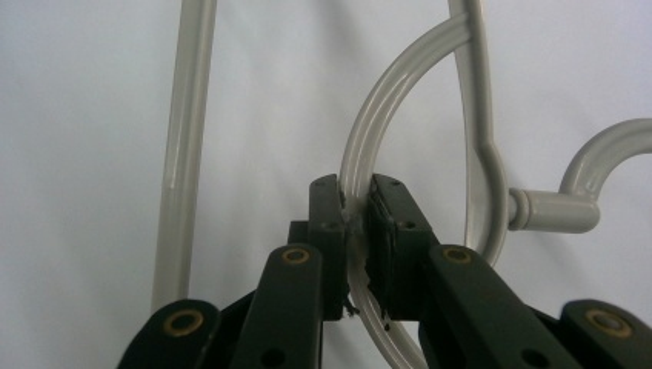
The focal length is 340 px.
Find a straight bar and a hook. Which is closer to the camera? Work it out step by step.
Straight bar: at (185, 154), depth: about 16.2 cm
Hook: at (591, 185), depth: about 8.7 cm
Comparison: 8.7 < 16.2
Closer to the camera: hook
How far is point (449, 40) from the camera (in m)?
0.088
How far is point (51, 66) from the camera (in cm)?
16.5
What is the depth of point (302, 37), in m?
0.180
